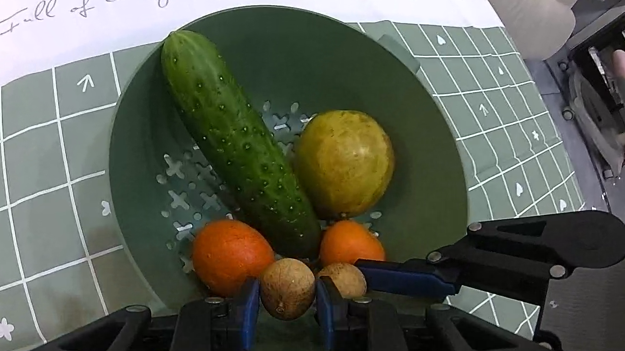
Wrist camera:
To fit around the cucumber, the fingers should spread 1.4 in.
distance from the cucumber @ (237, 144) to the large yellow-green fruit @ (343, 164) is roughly 2.5 in
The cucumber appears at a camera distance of 6.8 in.
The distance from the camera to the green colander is 8.3 in.
